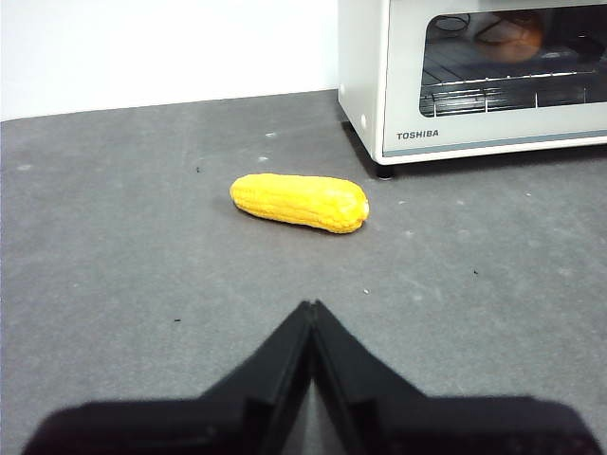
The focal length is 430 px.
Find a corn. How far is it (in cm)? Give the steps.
Location: (332, 204)
Edges: (294, 223), (304, 176)
Span in the image = sqrt((304 - 294)^2 + (223 - 176)^2) = 48 px
Physical span ≈ 4.1 cm
Distance = focal length * physical span / span in the image = 430 * 4.1 / 48 = 36.7 cm
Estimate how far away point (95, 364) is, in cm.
26.6
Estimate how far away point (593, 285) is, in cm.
30.3
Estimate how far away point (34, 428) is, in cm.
23.1
